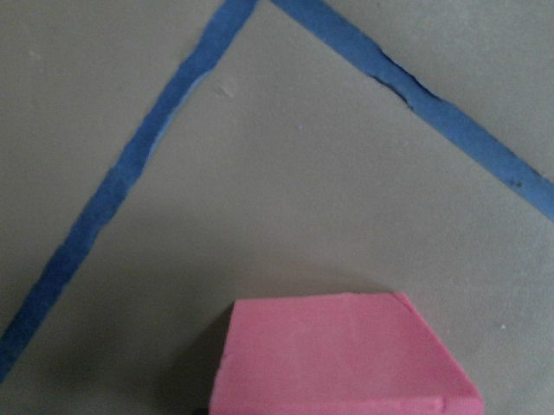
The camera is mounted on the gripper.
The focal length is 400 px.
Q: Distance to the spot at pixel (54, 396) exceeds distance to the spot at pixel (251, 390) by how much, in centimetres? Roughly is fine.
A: 6
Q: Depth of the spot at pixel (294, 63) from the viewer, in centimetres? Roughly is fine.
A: 13
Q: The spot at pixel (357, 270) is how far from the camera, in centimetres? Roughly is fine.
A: 15
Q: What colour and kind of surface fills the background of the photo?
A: A plain, flat grey surface
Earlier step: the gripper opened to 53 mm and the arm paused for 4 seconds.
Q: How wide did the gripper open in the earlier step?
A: The gripper opened to 53 mm.
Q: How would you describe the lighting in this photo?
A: The lighting is dim, with soft, dark shadows.
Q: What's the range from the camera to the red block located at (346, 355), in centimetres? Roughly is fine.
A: 11
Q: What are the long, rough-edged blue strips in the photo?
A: They look like strips of blue tape stuck to the surface.
